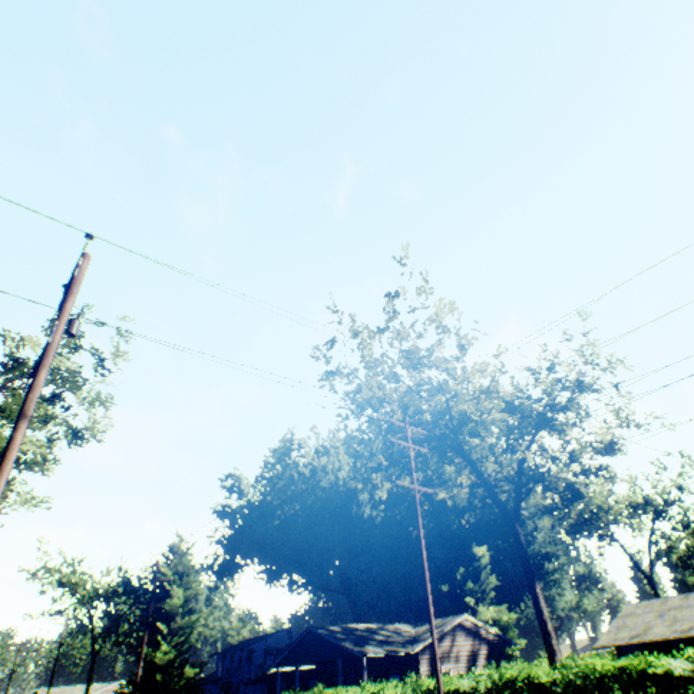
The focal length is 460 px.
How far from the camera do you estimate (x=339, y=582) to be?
212 ft

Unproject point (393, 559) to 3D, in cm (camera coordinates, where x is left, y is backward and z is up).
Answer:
(-562, -5129, -2520)

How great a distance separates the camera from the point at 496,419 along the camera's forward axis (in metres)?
28.3

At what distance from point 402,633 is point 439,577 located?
72.9 feet

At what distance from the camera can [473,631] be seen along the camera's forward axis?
112 feet

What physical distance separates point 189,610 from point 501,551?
38447mm

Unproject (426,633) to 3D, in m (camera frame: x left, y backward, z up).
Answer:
(-6.03, -32.25, -21.57)

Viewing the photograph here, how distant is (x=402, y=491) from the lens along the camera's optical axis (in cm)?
5414

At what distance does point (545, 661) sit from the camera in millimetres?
28899

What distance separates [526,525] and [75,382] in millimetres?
55402

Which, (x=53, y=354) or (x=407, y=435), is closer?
(x=53, y=354)

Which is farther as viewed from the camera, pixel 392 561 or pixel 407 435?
pixel 392 561

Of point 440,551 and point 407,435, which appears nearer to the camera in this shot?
point 407,435

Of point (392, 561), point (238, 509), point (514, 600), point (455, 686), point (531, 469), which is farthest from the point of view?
point (238, 509)

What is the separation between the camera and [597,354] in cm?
3616

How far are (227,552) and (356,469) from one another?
2319 cm

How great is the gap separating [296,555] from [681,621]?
41.7 metres

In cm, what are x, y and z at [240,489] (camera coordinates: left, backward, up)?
(1689, -7493, -2394)

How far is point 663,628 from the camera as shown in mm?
21837

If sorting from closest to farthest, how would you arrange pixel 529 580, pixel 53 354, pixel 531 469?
pixel 53 354 → pixel 529 580 → pixel 531 469

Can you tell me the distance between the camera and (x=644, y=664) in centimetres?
1102

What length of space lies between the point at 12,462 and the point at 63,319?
3.25m

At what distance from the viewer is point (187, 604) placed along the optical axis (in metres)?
47.6
